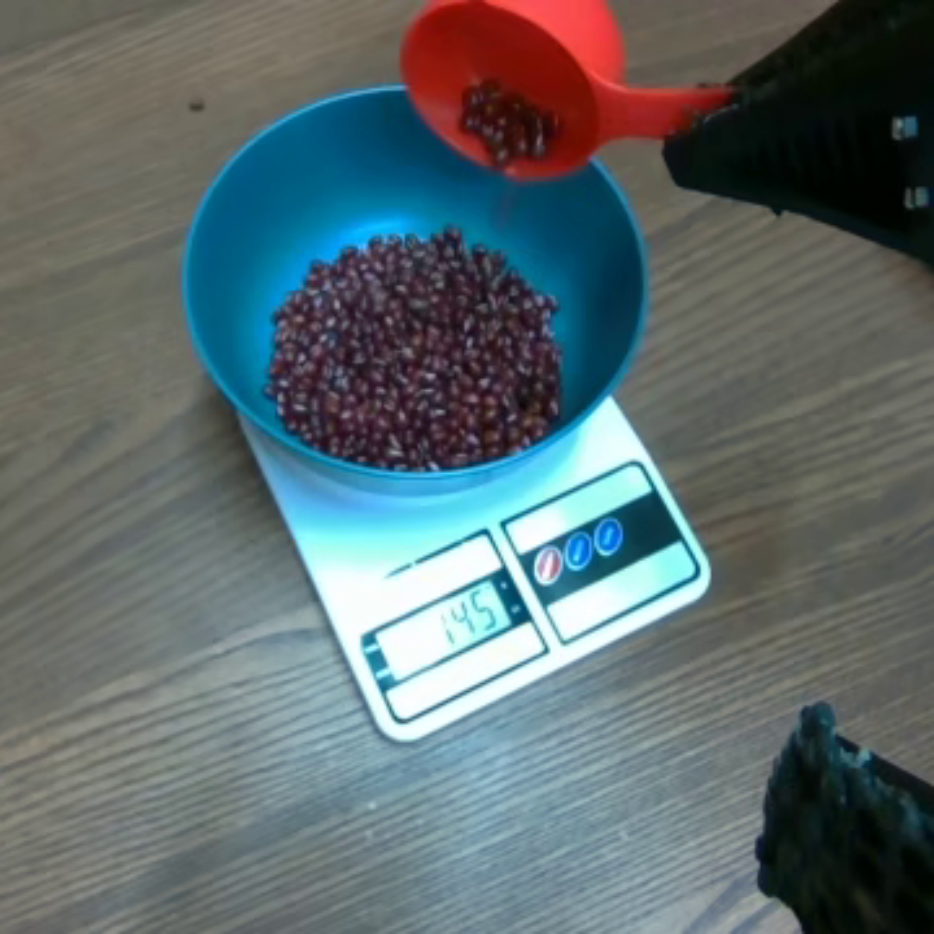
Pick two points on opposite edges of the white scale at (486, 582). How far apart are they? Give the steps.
Actual span: about 15.1 cm
Edge pixels: (317, 586), (636, 437)
Apparent span = sqrt((636 - 317)^2 + (586 - 437)^2) = 352 px
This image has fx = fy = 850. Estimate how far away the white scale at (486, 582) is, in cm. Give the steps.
Depth = focal length * actual span / apparent span = 850 * 15.1 / 352 = 36.5 cm
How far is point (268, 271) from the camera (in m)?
0.356
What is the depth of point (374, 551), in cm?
34.7
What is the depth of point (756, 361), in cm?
40.5
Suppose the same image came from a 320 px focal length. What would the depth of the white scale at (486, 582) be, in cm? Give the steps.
Depth = focal length * actual span / apparent span = 320 * 15.1 / 352 = 13.7 cm
